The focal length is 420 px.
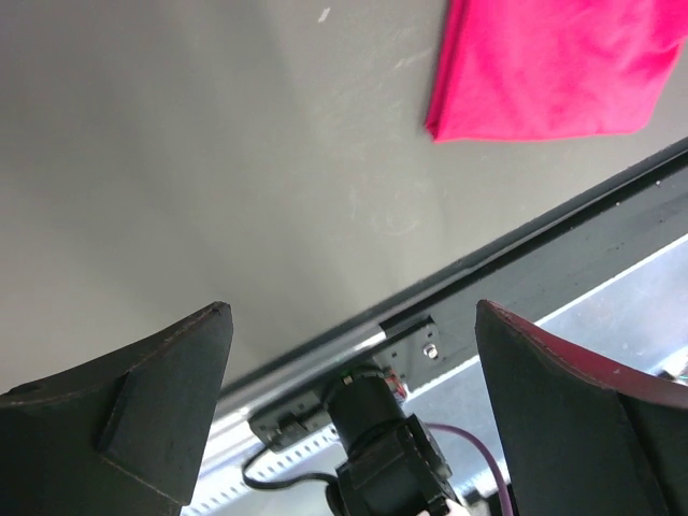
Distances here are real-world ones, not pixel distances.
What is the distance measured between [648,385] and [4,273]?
0.29 m

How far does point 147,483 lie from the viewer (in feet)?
0.29

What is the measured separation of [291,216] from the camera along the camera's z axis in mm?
285

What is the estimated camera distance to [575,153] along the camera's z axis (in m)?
0.36

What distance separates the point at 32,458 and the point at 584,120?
359 mm

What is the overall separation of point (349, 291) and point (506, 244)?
16.8 cm

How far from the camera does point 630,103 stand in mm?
314

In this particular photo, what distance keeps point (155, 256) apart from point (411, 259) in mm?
197

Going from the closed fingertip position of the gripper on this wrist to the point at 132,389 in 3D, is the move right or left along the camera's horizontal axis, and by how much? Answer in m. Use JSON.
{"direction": "left", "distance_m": 0.045}

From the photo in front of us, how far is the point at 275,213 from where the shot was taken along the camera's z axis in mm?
279

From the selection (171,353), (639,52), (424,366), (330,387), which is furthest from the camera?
(424,366)

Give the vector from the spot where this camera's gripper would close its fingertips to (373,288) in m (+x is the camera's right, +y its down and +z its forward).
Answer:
(0.019, 0.006, 0.208)

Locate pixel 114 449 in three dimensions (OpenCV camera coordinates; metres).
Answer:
(-0.044, 0.036, 0.078)

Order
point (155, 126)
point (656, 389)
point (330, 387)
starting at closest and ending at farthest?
point (656, 389), point (155, 126), point (330, 387)

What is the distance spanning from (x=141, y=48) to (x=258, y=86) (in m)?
0.06

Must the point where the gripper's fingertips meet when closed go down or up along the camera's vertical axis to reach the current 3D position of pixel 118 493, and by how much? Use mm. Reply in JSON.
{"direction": "down", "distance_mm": 26}

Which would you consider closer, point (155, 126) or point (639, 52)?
point (155, 126)

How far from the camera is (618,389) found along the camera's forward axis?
0.07 meters

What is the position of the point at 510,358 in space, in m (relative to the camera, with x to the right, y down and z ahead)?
(0.044, 0.028, 0.115)

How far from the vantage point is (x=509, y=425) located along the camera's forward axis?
0.12m

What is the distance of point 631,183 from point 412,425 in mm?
337

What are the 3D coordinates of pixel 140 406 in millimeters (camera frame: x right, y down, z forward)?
(-44, 31, 87)

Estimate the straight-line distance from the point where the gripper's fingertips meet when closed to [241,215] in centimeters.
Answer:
14.7

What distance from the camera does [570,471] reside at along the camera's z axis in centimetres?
8.3

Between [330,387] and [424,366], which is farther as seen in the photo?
[424,366]

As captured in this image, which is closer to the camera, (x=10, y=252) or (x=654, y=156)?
(x=10, y=252)

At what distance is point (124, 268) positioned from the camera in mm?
257
